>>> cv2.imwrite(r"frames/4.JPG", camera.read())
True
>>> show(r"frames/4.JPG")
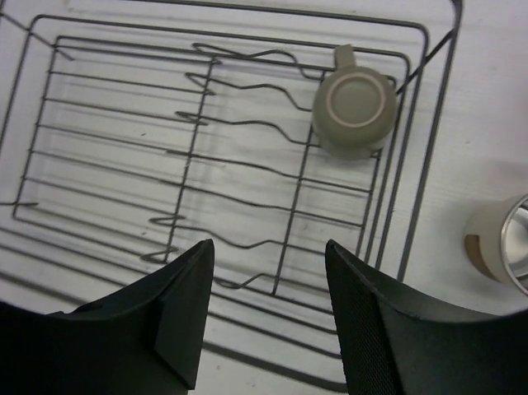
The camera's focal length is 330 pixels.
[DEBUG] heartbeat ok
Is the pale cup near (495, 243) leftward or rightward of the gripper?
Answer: right
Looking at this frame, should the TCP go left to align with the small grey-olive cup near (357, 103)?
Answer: no
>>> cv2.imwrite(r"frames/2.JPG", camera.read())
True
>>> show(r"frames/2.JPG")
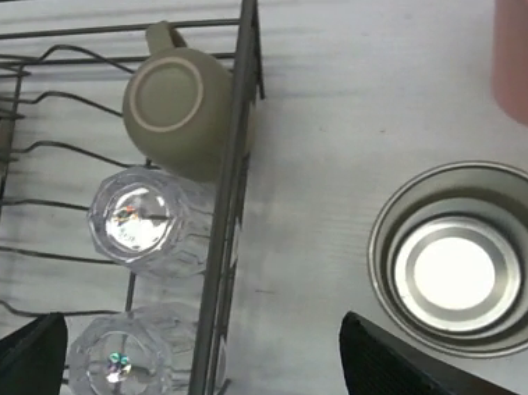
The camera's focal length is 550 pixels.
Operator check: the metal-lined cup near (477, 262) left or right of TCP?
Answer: right
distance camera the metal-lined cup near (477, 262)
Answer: 0.278 m
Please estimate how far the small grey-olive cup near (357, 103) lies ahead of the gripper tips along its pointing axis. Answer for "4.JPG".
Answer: 0.111 m
